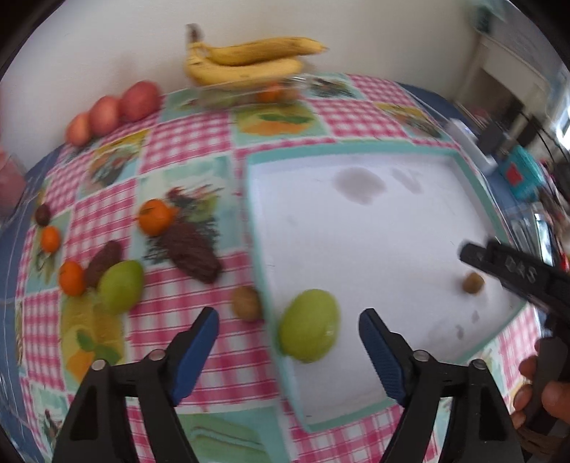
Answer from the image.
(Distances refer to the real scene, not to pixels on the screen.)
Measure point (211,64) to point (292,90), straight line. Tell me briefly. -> 12.2 cm
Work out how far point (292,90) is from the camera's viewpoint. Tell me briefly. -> Somewhere near 27.8 cm.
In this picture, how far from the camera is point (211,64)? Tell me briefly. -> Approximately 22.8 cm.
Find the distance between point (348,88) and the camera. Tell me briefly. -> Maybe 35.0 cm.
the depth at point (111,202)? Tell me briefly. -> Somewhere near 20.9 cm.
